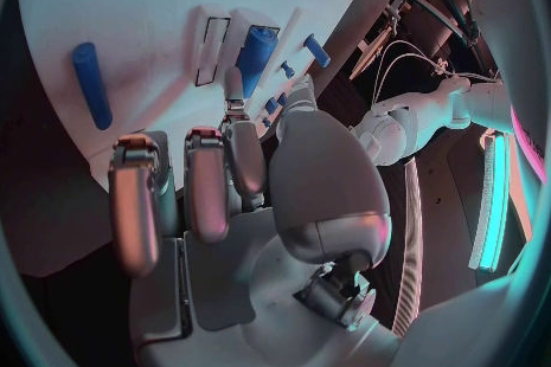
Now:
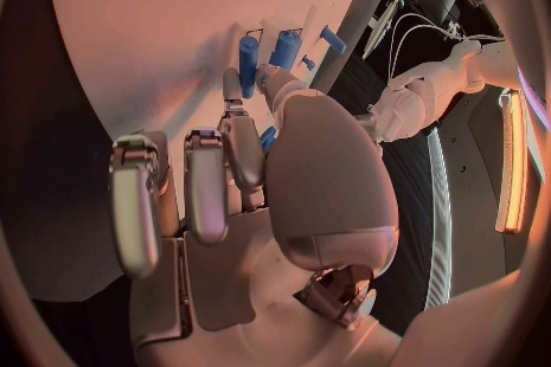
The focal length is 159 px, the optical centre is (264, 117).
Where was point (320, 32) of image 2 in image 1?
[304, 40]
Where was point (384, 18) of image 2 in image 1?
[375, 43]
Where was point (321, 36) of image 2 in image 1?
[305, 44]
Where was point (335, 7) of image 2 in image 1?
[324, 17]
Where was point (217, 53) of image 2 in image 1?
[176, 39]
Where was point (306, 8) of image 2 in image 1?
[289, 9]
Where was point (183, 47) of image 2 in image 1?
[135, 25]
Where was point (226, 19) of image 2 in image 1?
[189, 0]
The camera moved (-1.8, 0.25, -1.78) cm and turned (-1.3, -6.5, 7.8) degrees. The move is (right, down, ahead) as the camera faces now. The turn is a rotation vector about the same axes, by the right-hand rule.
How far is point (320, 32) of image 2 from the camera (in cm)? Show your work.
Match in image 1: (304, 40)
Lens distortion: too large to triangulate
Estimated depth ≈ 22.5 cm
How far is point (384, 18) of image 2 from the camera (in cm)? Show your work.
Match in image 1: (375, 43)
Lens distortion: too large to triangulate
Estimated depth ≈ 111.2 cm
